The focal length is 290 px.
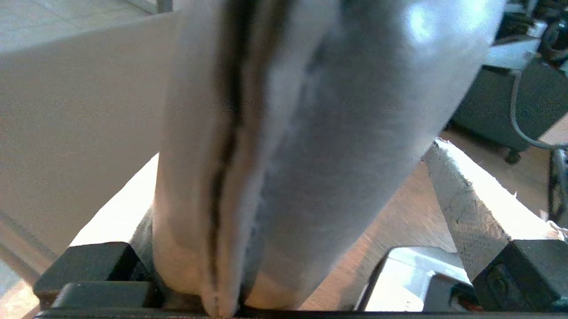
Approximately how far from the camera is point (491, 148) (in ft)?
4.647
